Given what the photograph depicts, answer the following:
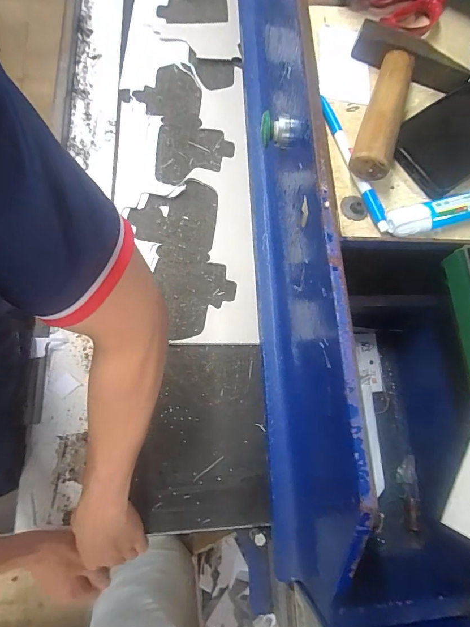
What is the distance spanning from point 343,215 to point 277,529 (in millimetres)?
351

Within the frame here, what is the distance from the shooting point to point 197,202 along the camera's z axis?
0.641 metres

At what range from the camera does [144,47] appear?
2.402 ft

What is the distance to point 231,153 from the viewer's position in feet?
2.221

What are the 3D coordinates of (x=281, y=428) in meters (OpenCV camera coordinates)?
(0.058, 0.142, 0.426)

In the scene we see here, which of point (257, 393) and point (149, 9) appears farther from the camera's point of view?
point (149, 9)

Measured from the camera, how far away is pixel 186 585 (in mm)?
1114

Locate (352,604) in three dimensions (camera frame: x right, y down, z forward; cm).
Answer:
(10.3, 25.4, 30.0)

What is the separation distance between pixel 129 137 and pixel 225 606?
1.255m

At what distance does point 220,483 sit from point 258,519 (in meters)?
0.074

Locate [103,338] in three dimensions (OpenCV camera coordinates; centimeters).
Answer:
(-10.7, 2.1, 28.9)

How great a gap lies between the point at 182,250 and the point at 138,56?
1.463 feet

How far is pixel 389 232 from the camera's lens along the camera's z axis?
0.942 feet

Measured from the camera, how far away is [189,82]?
0.715 meters

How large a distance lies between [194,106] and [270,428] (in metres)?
0.632

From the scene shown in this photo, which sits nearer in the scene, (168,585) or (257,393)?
(257,393)

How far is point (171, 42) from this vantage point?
73.4cm

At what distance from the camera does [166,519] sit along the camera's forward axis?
498mm

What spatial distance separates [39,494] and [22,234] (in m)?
0.467

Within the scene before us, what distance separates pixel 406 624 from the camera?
0.957 feet

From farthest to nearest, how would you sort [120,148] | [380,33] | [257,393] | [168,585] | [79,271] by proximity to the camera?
[168,585]
[120,148]
[257,393]
[380,33]
[79,271]

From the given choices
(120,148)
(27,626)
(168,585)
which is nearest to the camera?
(120,148)

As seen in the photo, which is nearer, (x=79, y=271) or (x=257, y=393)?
(x=79, y=271)
